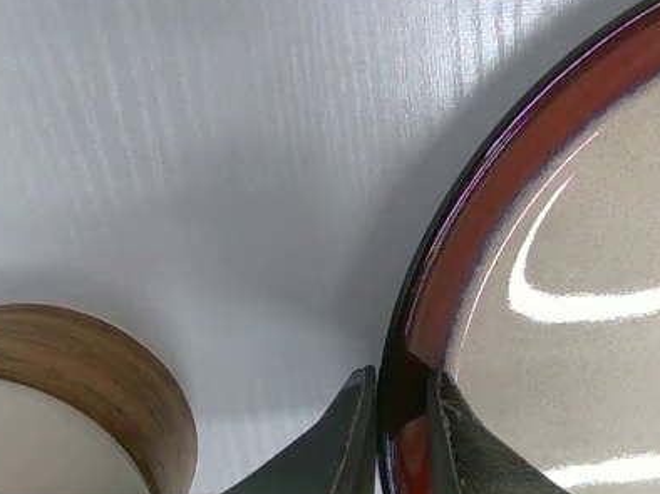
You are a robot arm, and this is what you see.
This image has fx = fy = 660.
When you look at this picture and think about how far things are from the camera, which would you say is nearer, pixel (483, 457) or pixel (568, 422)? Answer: pixel (483, 457)
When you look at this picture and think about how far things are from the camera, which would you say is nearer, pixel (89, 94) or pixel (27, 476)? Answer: pixel (27, 476)
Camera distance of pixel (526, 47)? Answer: 13.6 cm
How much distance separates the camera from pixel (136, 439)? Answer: 13.3 cm
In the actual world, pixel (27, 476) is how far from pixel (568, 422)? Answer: 11.7 cm
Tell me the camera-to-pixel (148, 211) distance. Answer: 15.0 cm
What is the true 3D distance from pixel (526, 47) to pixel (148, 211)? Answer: 8.8 cm
